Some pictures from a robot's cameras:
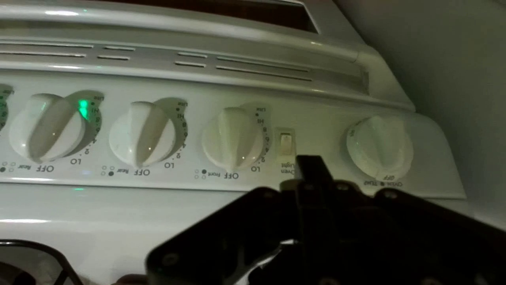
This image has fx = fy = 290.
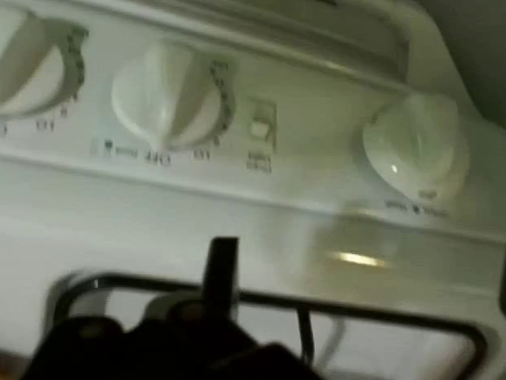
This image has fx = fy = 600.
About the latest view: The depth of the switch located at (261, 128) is 298 mm.
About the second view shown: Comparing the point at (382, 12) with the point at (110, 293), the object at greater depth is the point at (382, 12).
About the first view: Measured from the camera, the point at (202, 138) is 236 mm away.
